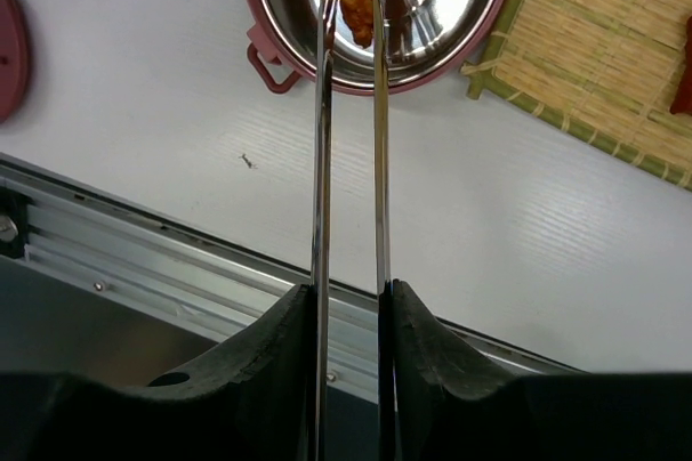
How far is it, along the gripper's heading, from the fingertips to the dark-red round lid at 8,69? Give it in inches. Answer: 10.0
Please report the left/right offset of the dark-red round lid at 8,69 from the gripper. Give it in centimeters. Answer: left 28.5
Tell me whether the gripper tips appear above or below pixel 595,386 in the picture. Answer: above
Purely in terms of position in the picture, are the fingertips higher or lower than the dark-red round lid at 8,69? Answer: lower
